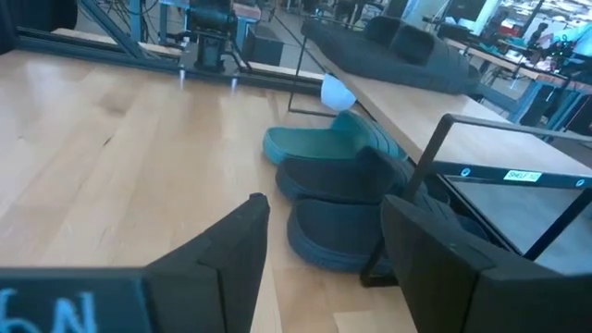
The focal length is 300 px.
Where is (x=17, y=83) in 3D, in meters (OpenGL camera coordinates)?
(-0.438, 0.130, -0.464)

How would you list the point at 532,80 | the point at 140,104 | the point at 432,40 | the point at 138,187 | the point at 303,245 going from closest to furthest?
the point at 303,245
the point at 138,187
the point at 432,40
the point at 140,104
the point at 532,80

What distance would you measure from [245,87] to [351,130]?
0.975 feet

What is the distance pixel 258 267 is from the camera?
0.307 feet

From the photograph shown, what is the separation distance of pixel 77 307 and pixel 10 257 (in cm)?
29.4

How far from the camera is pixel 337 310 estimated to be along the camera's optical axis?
26.7 cm

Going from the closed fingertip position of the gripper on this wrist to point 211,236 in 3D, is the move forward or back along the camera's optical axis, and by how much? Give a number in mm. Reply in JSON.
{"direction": "back", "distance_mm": 37}

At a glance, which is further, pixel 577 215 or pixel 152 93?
pixel 152 93

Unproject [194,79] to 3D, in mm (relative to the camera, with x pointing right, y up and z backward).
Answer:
(-220, 189, -644)

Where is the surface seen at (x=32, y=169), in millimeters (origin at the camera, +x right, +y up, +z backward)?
(-289, -3, -324)

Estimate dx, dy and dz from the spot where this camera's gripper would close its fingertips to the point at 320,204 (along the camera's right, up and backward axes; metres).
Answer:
(0.016, -0.024, -0.227)

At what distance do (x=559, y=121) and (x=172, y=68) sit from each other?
414.9 centimetres

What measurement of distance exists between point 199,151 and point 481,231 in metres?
0.38

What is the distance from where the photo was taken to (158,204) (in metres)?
0.32

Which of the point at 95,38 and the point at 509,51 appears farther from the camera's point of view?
the point at 509,51

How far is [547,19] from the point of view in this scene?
3091 millimetres

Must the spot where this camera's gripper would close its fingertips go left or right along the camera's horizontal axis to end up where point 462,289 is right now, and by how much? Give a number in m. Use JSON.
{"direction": "right", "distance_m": 0.024}

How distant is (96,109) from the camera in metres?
0.46

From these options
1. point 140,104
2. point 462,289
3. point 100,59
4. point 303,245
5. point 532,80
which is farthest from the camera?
point 532,80

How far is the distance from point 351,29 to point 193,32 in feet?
1.04

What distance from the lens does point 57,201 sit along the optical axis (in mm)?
297

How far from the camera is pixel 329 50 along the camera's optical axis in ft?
1.28

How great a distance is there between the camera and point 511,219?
1.379 feet

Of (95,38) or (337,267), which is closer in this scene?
(337,267)

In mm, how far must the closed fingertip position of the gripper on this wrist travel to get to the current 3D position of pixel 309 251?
188

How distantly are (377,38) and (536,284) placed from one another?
19.18 inches

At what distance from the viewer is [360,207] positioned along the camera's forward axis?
35.3cm
